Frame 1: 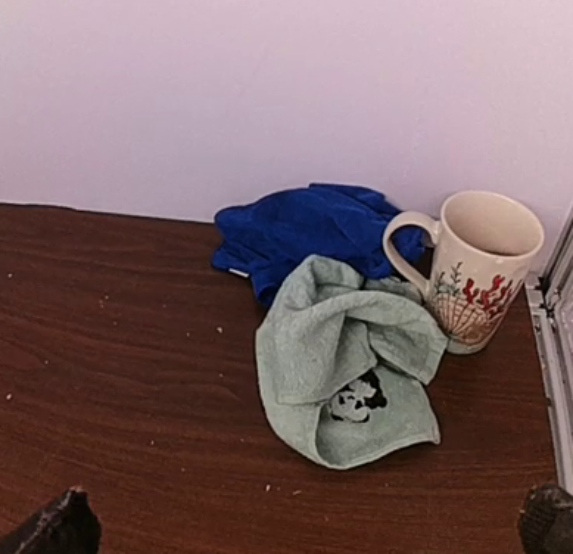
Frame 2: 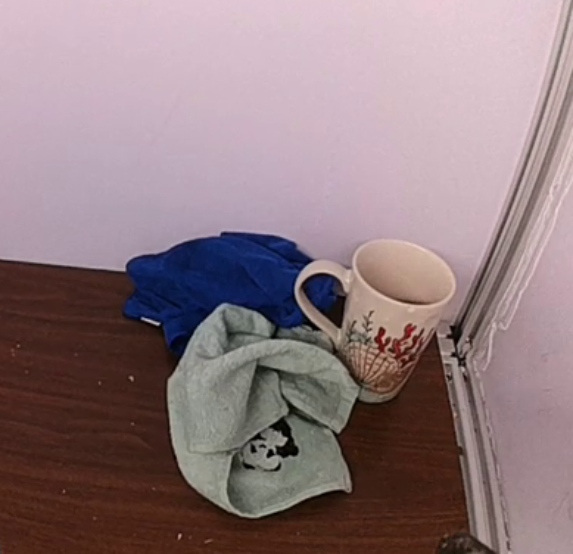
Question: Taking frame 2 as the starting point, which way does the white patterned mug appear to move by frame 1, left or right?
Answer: right

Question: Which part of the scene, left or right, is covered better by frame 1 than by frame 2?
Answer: left

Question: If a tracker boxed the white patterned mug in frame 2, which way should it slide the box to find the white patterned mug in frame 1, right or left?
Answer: right

